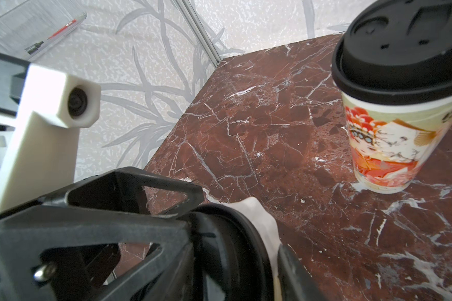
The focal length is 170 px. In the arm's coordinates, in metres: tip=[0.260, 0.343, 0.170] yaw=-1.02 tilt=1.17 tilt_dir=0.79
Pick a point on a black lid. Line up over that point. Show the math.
Black lid: pixel (234, 238)
Going straight down, the gripper lands at: (235, 252)
Error right in the picture ~ 0.001 m
Error up in the picture ~ 0.005 m
Picture right, in the arm's axes = (cos(yaw), sin(yaw)) = (cos(-1.02), sin(-1.02)) = (0.523, -0.852)
Picture up, in the arm's axes = (-sin(yaw), cos(yaw)) = (0.852, 0.523)
Move = error right * picture right + error up * picture up = 0.001 * (0.523, -0.852) + 0.005 * (0.852, 0.523) = (0.005, 0.002) m
Target = tip + move = (0.260, 0.343) + (0.005, 0.002) = (0.265, 0.345) m
Distance to move = sqrt(0.005**2 + 0.002**2) = 0.005 m
Lined up before moving (within 0.02 m)? 0.005 < 0.02, so yes
